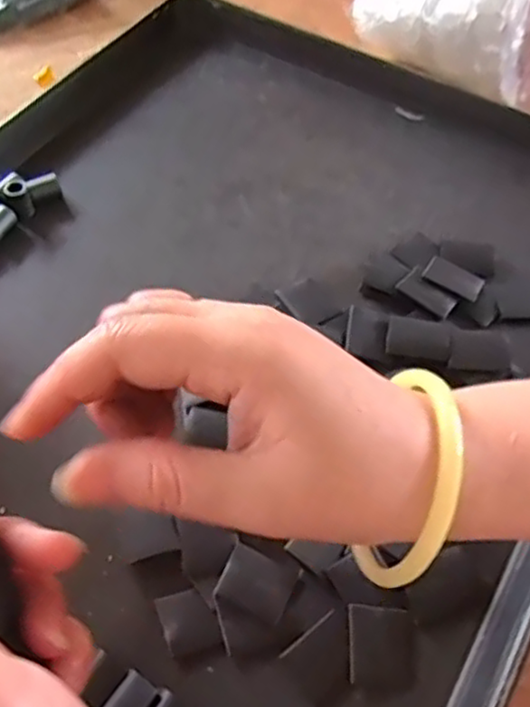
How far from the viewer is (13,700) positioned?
0.148 meters

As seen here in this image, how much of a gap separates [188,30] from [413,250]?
0.258 m

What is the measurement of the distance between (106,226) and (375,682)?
29.4cm

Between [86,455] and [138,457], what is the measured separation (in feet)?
0.049

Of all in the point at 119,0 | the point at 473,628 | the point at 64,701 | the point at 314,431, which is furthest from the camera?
the point at 119,0

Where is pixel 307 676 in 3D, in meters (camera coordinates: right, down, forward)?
(0.017, 0.134, 0.279)

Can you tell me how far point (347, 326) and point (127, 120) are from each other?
0.747 feet

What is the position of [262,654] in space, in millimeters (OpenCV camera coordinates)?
(-1, 126, 282)

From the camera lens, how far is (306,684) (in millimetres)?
277

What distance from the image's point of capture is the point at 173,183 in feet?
1.457

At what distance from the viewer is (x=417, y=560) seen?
208mm

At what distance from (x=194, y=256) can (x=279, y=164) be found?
10.2 cm

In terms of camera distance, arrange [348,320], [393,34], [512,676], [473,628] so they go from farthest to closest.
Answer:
[393,34]
[348,320]
[473,628]
[512,676]

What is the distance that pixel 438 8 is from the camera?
47.4 centimetres

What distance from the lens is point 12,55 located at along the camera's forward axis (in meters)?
0.522

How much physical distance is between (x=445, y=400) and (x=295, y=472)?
5.8 cm

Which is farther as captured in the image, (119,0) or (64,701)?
(119,0)

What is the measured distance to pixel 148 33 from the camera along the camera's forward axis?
517 millimetres

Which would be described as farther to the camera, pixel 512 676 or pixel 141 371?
pixel 512 676

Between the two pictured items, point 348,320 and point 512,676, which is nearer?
point 512,676

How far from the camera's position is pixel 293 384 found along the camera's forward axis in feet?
0.616

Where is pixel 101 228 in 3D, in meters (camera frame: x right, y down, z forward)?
(-0.101, -0.076, 0.420)

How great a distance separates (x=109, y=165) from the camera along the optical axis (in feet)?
1.477
